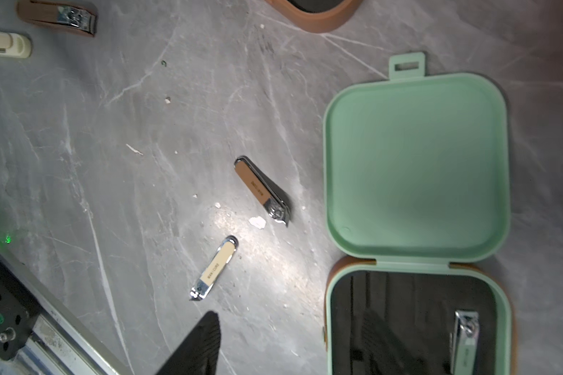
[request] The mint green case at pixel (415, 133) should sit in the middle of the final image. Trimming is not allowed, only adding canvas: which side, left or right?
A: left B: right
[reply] B: right
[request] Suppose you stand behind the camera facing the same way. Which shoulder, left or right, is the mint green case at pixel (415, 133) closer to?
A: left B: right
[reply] B: right
